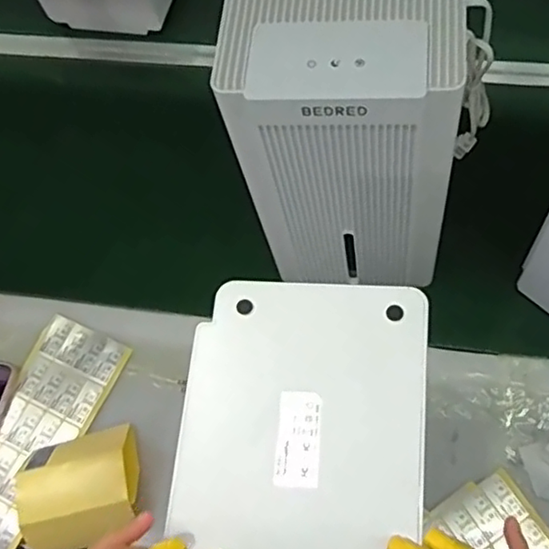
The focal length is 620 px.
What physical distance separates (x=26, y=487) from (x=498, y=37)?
0.847m

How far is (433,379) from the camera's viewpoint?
691 mm

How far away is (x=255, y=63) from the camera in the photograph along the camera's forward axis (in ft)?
1.596

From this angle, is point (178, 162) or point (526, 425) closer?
point (526, 425)

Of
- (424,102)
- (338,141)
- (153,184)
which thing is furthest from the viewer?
(153,184)

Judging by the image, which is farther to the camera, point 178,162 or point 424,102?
point 178,162

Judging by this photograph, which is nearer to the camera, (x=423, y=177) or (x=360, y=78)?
(x=360, y=78)

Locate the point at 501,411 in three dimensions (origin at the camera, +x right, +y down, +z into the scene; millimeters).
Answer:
(252, 152, 659)

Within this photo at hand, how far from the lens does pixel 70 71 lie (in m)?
0.992

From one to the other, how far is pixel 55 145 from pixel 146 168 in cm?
13.7

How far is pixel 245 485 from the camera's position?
0.345 m

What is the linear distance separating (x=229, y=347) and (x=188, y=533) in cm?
11.0

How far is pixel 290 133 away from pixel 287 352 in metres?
0.212

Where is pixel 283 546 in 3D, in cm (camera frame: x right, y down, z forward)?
(0.5, 15.1, 33.0)

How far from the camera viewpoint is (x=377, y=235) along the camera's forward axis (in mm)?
634

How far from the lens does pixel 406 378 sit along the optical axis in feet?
1.156

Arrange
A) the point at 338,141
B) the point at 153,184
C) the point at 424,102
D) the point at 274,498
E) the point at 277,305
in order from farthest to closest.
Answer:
the point at 153,184, the point at 338,141, the point at 424,102, the point at 277,305, the point at 274,498

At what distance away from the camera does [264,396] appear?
1.197 feet

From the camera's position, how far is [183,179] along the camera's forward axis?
3.132 feet

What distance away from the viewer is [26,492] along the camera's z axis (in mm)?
668

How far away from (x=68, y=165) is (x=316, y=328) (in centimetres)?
69.2

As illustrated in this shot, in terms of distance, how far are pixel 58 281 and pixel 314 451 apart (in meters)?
0.670

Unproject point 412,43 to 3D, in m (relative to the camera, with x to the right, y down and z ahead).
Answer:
(0.104, -0.172, 0.469)
